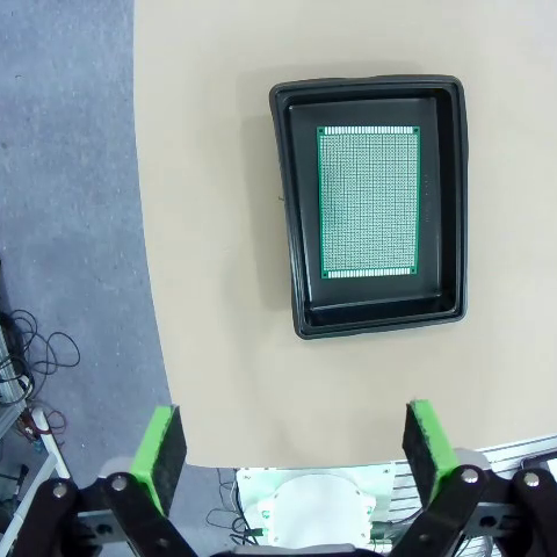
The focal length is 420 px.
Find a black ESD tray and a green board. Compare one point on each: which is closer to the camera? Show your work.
Black ESD tray: pixel (331, 306), depth ≈ 34.3 cm
Green board: pixel (369, 163), depth ≈ 30.5 cm
Depths: 30.5 < 34.3
Closer: green board
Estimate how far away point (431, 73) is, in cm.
28.3
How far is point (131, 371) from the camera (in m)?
1.36
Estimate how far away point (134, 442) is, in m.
1.48
